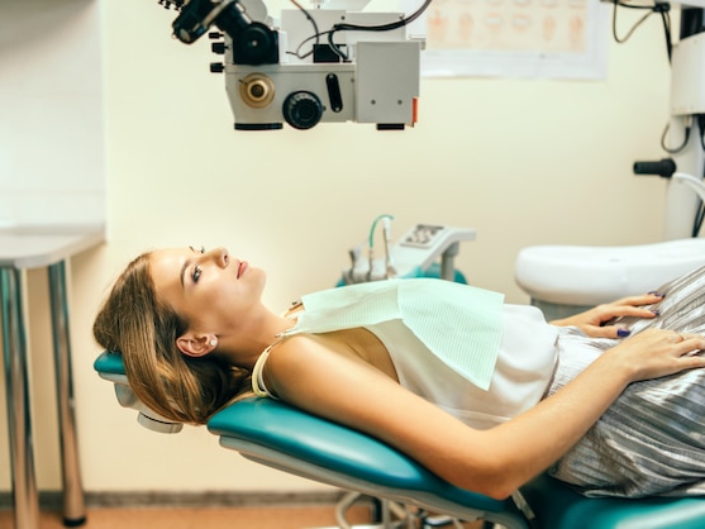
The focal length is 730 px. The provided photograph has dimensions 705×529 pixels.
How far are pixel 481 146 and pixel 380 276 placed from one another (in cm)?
71

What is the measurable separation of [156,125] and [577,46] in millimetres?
1336

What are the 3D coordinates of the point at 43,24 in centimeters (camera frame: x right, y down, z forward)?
(-93, -72, 222)

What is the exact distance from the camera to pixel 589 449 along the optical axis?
1069 millimetres

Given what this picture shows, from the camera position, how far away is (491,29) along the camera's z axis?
2.24 metres

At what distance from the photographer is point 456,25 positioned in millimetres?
2234

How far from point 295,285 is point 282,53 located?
131 cm

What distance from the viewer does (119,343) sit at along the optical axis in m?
1.24

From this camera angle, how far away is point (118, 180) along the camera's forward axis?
2292mm

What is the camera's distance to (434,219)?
7.67ft

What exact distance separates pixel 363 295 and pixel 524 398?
0.33 m

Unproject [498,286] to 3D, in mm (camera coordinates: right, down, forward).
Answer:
(477, 73, 2378)

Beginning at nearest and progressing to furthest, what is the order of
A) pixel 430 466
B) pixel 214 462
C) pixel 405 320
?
1. pixel 430 466
2. pixel 405 320
3. pixel 214 462

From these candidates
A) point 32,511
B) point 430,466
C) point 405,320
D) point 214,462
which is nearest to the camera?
point 430,466

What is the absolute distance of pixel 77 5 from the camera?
2.21 m

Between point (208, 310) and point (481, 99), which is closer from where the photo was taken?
point (208, 310)

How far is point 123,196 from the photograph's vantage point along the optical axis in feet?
7.55

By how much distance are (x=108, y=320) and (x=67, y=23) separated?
1.31 metres

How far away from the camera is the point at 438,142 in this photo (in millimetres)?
2296

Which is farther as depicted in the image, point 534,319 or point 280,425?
point 534,319

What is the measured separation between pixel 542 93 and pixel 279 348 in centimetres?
152

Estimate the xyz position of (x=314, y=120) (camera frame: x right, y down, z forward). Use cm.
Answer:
(-6, -21, 108)

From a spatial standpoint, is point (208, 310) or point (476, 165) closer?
point (208, 310)
